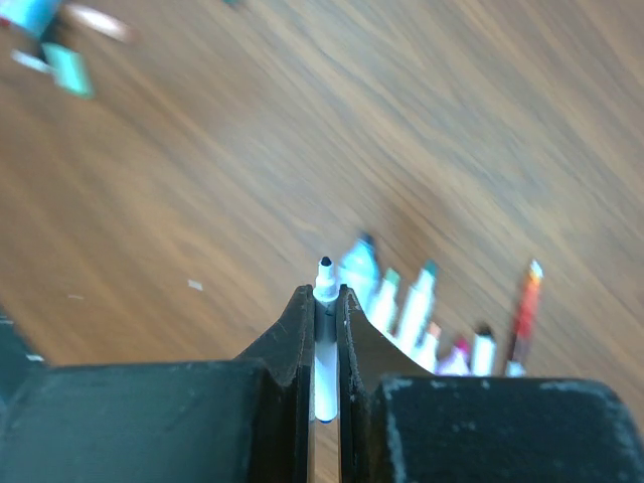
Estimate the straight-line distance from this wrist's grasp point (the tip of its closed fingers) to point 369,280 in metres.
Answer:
0.10

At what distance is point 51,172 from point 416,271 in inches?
11.13

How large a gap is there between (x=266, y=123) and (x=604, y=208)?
20.7 centimetres

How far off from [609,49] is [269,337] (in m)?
0.23

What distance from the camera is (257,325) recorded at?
0.924ft

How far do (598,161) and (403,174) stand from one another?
0.11 metres

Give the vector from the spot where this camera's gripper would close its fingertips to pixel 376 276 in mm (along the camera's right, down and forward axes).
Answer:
(31, 0, 105)

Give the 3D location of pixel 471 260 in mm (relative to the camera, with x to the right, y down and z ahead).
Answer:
(86, 8, 241)

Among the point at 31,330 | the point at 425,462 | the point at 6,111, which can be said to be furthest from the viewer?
the point at 31,330

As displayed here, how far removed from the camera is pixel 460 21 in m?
0.22

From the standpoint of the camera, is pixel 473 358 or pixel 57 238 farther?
pixel 57 238

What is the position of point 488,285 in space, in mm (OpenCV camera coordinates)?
(97, 23, 241)

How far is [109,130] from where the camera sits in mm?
284

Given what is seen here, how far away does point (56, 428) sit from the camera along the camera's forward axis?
3.1cm

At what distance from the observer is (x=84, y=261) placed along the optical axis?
307mm

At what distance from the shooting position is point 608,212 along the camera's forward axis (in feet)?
0.72

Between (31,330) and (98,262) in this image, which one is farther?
(31,330)

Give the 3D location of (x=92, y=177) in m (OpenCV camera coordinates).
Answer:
(-0.178, -0.052, 0.293)

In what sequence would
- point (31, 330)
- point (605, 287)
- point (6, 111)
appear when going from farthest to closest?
1. point (31, 330)
2. point (6, 111)
3. point (605, 287)

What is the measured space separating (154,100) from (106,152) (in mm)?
55

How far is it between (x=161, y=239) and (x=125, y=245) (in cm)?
3.2

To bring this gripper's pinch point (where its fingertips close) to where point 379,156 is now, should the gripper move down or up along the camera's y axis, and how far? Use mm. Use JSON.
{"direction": "up", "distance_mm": 74}

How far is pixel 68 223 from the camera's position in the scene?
0.30 metres

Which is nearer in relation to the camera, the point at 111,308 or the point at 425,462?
the point at 425,462

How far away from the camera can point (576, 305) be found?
0.759ft

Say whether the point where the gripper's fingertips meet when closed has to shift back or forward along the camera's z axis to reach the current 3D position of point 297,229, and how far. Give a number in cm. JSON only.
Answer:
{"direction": "forward", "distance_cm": 11.4}

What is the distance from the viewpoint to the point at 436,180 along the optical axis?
23.8 cm
